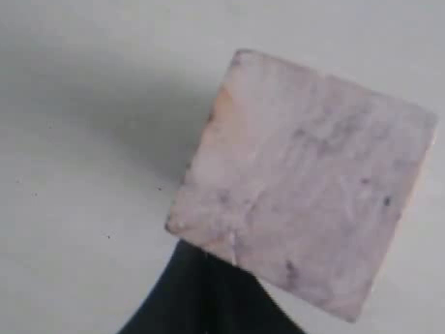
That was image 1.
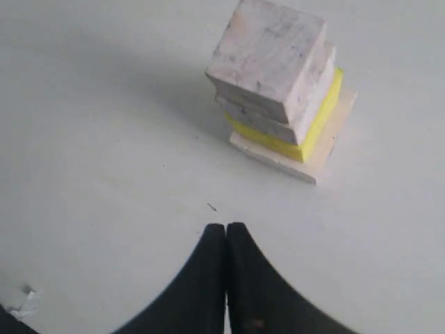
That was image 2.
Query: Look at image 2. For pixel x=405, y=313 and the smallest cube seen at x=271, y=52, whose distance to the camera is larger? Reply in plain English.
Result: When pixel x=405, y=313 and the smallest cube seen at x=271, y=52 are compared by camera distance, the farther is pixel x=405, y=313.
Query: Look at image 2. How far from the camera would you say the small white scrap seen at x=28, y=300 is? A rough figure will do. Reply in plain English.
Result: The camera is separated from the small white scrap seen at x=28, y=300 by 42 cm.
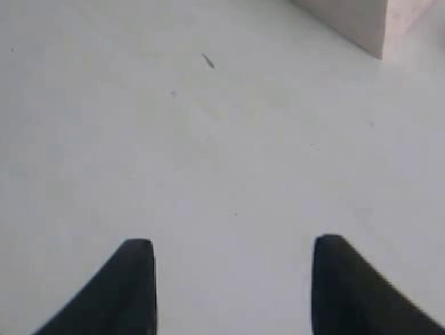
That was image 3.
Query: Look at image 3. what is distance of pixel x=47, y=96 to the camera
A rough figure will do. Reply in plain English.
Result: Pixel x=47, y=96 appears at a camera distance of 40 cm.
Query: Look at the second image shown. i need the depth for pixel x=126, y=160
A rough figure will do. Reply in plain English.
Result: The scene depth at pixel x=126, y=160 is 41 cm.
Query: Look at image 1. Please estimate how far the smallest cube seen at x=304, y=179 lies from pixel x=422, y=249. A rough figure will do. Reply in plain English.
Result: Taking depth into account, the smallest cube seen at x=304, y=179 and pixel x=422, y=249 are 23 cm apart.
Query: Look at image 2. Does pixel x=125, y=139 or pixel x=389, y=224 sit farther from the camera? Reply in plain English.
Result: Given pixel x=125, y=139 and pixel x=389, y=224, the farther one from the lens is pixel x=125, y=139.
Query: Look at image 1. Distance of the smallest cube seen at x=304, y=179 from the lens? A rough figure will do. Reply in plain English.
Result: The distance between the camera and the smallest cube seen at x=304, y=179 comes out to 9 cm.
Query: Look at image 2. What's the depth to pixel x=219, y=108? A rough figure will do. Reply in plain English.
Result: The range from the camera to pixel x=219, y=108 is 39 cm.
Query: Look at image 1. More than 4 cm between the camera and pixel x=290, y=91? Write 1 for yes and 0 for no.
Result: 1
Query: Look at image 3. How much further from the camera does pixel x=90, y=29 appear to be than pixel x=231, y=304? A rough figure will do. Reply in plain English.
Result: Measured from the camera, pixel x=90, y=29 sits behind pixel x=231, y=304 by 7 cm.
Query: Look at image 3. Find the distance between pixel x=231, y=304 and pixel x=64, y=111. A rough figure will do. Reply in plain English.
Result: Pixel x=231, y=304 and pixel x=64, y=111 sit about 18 cm from each other.
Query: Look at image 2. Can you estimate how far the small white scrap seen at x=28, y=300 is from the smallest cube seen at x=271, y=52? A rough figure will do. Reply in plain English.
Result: Taking depth into account, the smallest cube seen at x=271, y=52 and the small white scrap seen at x=28, y=300 are 43 cm apart.
